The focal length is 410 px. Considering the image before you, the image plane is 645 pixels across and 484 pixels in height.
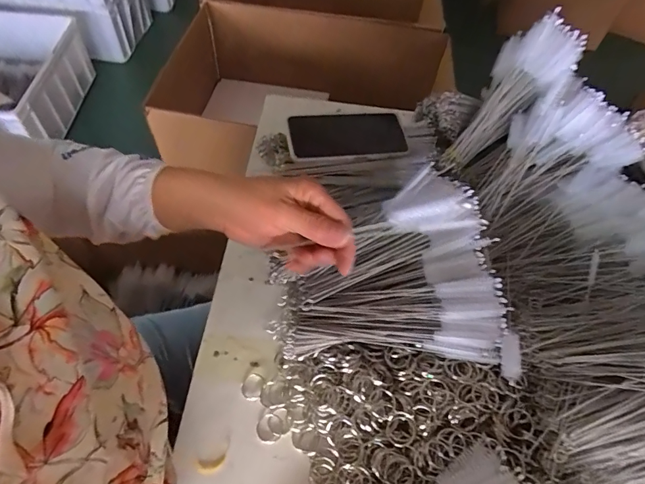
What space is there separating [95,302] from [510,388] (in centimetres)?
34.9

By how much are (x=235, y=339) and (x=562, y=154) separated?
17.11 inches

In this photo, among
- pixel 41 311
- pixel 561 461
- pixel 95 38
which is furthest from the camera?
pixel 95 38

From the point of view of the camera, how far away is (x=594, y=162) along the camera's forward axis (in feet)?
1.606

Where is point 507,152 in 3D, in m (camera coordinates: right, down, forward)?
(0.241, -0.116, 0.532)

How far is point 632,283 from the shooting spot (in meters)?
0.400

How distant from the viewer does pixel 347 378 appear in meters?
0.385

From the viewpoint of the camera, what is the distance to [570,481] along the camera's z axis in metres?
0.335

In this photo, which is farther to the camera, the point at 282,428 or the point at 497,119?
the point at 497,119

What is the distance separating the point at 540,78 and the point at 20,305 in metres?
0.555

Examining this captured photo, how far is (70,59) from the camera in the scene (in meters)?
1.581

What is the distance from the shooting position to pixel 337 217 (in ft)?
1.053

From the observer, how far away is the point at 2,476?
0.176 meters

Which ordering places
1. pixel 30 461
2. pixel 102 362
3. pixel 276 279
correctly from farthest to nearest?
1. pixel 276 279
2. pixel 102 362
3. pixel 30 461

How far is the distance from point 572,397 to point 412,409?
0.441 feet

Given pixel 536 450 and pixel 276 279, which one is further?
pixel 276 279

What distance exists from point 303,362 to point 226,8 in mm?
889

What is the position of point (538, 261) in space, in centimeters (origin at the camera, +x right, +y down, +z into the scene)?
(24.4, 2.2, 46.1)

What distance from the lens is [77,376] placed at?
210 mm

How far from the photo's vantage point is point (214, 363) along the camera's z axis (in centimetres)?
41.6

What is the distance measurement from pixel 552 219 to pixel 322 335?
313 mm

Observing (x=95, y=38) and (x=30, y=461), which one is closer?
(x=30, y=461)

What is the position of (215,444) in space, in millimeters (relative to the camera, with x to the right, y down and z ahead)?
(-98, 186, 375)
